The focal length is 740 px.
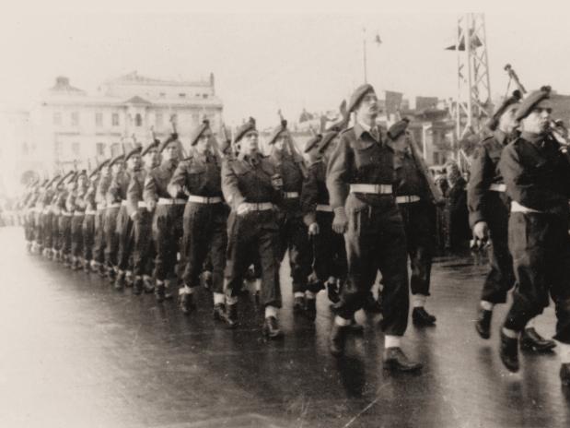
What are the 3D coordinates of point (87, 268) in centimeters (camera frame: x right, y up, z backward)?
(-410, -114, -1534)

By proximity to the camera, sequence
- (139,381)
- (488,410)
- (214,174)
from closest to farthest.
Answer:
1. (488,410)
2. (139,381)
3. (214,174)

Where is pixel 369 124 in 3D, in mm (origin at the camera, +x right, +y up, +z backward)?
(697, 738, -6064)

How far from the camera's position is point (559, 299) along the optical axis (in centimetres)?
527

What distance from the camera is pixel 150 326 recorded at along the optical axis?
27.3 ft

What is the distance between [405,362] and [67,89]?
65147 millimetres

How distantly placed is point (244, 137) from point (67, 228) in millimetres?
10456

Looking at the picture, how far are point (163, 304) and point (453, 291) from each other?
154 inches

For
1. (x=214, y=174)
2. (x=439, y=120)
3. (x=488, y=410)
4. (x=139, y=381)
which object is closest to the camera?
(x=488, y=410)

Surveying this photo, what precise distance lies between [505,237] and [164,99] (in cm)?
5437

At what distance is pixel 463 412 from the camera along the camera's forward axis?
4.65 metres

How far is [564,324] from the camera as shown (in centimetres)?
522

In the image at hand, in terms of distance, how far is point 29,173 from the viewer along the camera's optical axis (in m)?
45.5

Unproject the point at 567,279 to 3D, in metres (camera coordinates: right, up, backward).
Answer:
(2.01, -0.46, -5.24)

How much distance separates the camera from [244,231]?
25.0ft

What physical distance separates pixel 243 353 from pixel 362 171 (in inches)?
77.9

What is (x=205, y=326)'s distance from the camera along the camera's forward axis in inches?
321

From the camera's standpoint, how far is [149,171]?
1028 cm

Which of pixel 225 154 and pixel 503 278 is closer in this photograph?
pixel 503 278

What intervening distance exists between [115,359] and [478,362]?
3167mm

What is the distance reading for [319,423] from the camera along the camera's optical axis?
454 cm

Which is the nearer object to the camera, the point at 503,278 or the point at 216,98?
the point at 503,278

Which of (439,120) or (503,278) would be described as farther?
(439,120)
